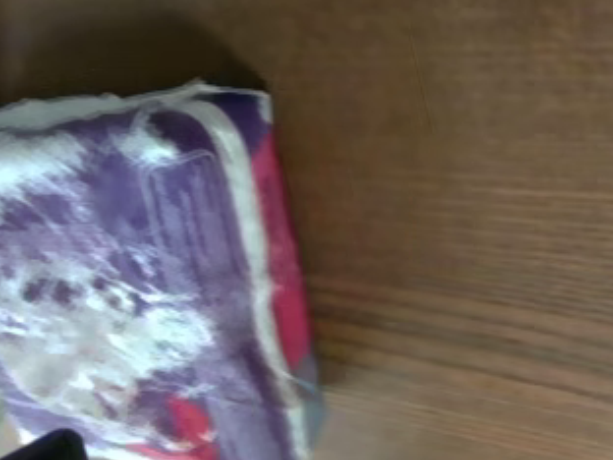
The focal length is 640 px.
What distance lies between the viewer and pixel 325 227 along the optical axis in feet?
0.694

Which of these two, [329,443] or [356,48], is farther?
[329,443]

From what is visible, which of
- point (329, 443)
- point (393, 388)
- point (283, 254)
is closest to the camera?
point (283, 254)

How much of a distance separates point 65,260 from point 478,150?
0.117 metres

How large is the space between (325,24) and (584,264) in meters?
0.099

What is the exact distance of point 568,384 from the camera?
187 millimetres

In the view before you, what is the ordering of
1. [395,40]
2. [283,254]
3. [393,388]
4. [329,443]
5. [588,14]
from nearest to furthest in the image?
[588,14] < [395,40] < [283,254] < [393,388] < [329,443]

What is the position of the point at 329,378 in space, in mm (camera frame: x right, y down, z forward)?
(9, 56, 242)

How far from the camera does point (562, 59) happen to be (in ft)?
0.491

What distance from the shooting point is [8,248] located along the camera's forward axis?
0.197 metres

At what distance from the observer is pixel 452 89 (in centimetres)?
16.8

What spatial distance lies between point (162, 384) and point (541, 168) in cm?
12.1

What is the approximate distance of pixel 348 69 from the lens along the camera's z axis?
18.3 centimetres

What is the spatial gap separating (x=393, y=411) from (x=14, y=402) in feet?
0.417

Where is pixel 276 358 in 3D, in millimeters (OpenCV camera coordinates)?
(-8, 38, 193)

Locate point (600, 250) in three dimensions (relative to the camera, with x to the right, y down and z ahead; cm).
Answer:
(8.0, 0.6, 16.4)

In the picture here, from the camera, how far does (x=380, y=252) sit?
0.204m

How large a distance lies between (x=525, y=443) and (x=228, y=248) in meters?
0.119

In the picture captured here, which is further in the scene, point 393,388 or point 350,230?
point 393,388

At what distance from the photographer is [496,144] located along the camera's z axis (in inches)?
6.62

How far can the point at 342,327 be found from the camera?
22.6 cm

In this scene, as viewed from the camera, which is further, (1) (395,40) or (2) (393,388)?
(2) (393,388)
